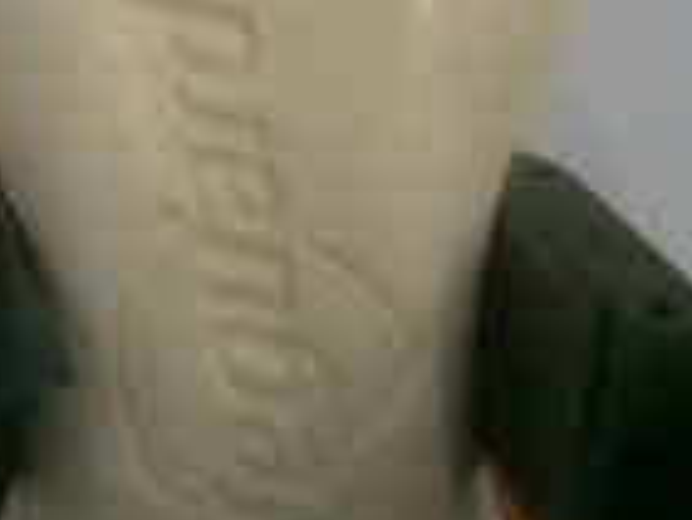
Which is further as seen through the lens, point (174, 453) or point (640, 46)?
point (640, 46)

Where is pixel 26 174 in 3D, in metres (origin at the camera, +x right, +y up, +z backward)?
(-0.025, 0.007, -0.082)

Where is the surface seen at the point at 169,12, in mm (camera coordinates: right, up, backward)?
(-13, 18, -77)

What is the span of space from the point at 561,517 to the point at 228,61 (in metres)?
0.04

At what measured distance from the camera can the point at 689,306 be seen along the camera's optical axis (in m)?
0.08

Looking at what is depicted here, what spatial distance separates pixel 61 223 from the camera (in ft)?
0.27

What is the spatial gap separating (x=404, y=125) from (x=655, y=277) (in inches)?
0.83

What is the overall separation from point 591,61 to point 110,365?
117mm

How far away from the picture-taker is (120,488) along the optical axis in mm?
84

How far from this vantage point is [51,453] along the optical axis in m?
0.09

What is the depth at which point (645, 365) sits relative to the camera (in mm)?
78

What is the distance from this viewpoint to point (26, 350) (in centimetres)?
8.1

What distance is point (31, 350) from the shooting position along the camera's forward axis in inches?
3.20

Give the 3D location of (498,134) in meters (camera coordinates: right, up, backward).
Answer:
(0.012, 0.010, -0.090)

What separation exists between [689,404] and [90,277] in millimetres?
43

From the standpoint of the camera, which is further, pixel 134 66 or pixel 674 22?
pixel 674 22

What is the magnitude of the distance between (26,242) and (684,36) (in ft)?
0.43

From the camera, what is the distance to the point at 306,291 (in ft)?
0.27

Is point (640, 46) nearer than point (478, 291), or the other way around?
point (478, 291)

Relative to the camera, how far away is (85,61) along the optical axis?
0.08m

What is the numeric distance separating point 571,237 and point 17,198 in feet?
0.14
